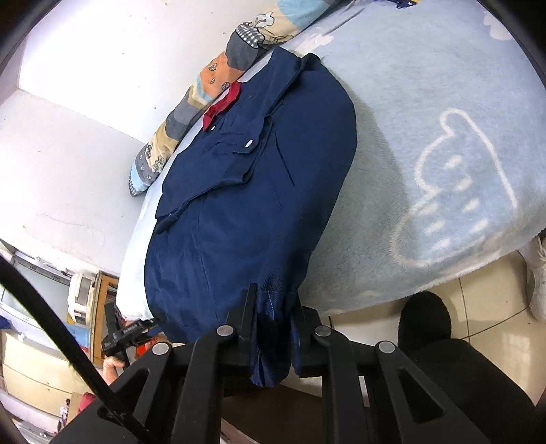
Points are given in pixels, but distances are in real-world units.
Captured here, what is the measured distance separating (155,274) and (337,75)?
0.491m

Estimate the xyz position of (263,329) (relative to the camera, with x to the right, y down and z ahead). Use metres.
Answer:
(-0.004, 0.046, 0.095)

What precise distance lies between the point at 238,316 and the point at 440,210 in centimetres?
13.8

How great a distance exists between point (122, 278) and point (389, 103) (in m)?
1.223

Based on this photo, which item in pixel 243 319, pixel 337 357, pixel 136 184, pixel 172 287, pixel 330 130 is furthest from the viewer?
pixel 136 184

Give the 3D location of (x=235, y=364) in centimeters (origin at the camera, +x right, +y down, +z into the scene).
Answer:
(-1.3, 4.7, 6.4)

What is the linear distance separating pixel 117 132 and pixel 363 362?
1911mm

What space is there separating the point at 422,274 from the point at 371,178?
0.263 feet

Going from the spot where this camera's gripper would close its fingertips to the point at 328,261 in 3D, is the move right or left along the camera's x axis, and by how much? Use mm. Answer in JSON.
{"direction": "right", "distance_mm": 41}

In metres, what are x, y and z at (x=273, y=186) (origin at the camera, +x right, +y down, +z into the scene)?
(0.002, -0.046, 0.205)

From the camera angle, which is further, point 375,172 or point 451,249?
point 375,172

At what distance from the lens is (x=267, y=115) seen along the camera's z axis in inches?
9.86

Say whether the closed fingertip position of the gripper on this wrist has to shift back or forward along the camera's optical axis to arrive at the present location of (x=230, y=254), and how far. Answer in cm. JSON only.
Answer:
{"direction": "forward", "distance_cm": 9.8}

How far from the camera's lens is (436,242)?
0.107 m

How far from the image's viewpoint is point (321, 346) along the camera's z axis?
0.070m

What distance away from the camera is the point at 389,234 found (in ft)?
0.413

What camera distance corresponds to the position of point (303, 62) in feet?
0.719

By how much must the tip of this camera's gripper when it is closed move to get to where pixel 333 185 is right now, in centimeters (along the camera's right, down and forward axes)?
(4.5, -7.3, 2.1)

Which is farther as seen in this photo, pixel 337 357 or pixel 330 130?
pixel 330 130

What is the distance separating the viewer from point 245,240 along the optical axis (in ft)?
0.707

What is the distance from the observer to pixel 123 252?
1070mm

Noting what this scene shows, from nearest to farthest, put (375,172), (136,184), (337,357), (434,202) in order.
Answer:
(337,357), (434,202), (375,172), (136,184)

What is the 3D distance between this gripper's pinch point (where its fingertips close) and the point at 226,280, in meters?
0.106

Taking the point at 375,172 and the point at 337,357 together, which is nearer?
the point at 337,357

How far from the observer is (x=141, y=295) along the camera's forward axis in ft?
1.711

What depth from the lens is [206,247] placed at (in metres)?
0.264

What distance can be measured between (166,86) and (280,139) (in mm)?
1378
